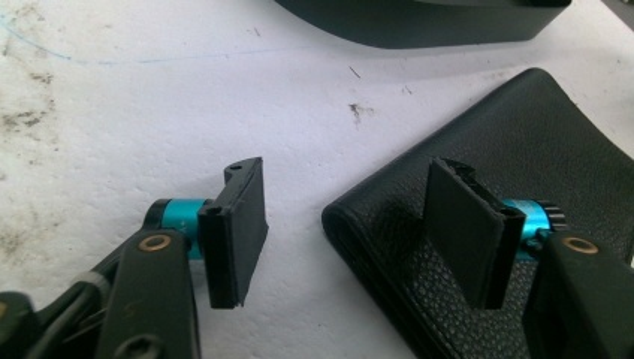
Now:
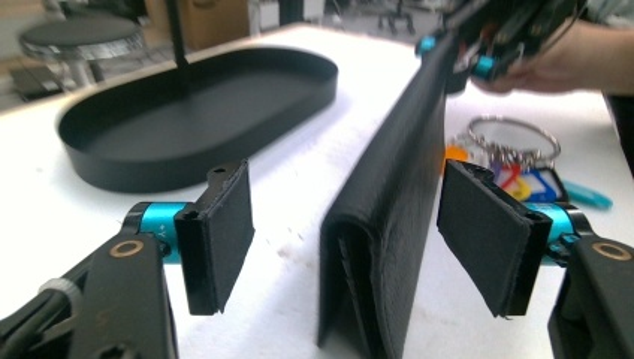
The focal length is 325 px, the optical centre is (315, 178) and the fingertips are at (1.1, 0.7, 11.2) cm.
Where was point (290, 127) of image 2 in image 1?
[479, 43]
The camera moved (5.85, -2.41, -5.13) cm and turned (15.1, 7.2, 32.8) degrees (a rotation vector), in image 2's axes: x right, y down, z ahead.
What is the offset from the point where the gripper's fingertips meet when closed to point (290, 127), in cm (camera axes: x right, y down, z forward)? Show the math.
Match in image 1: (479, 43)
Lens distortion: small
With the camera's turn undone = (479, 43) rotated by (-15.1, -7.2, -32.8) degrees = (357, 88)
Disparity in x = 357 - 290 = 67 px
Pixels from centre = 357 - 315 = 42 px
Depth = (focal length * move right - pixels from centre * move ahead) / disparity = (325 * 5.85 - 42 * (-5.13)) / 67 = (1901.25 - (-215.46)) / 67 = 2116.71 / 67 = 31.6 cm
Right of the camera = (x - centre x) * depth / focal length = (290 - 315) * 31.6 / 325 = -2.4 cm
Down from the camera = (y - centre y) * depth / focal length = (127 - 178) * 31.6 / 325 = -5.0 cm
Offset = (right, down, depth) - fingertips = (-2.4, -5.0, 31.6) - (1.1, 0.7, 11.2) = (-3.5, -5.7, 20.4) cm
Between the fingers? no
